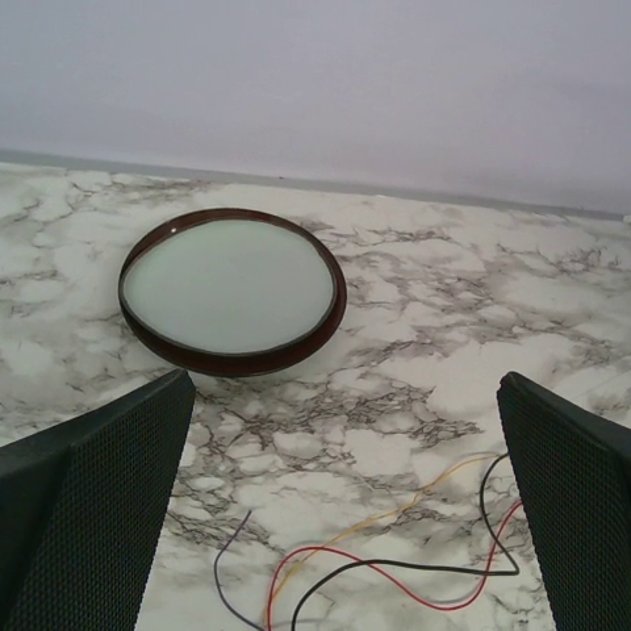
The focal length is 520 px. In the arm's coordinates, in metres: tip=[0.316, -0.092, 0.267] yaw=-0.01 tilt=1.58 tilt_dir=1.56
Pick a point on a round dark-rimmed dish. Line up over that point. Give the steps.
Round dark-rimmed dish: pixel (218, 364)
Where the gripper would land: (263, 588)
Offset right in the picture ≈ -0.055 m
Offset up in the picture ≈ 0.155 m
Picture right, in the arm's axes = (cos(yaw), sin(yaw)) = (cos(-0.01), sin(-0.01)) = (1.000, -0.010)
Picture up, in the arm's axes = (-sin(yaw), cos(yaw)) = (0.010, 1.000)
Move = offset right × picture right + offset up × picture up = -0.055 × (1.000, -0.010) + 0.155 × (0.010, 1.000) = (-0.053, 0.156) m
New position = tip + move = (0.316, -0.092) + (-0.053, 0.156) = (0.263, 0.064) m
Distance to move = √((-0.053)² + 0.156²) = 0.165 m
Lined up to begin with (within 0.02 m)? 0.165 ≥ 0.02, so no
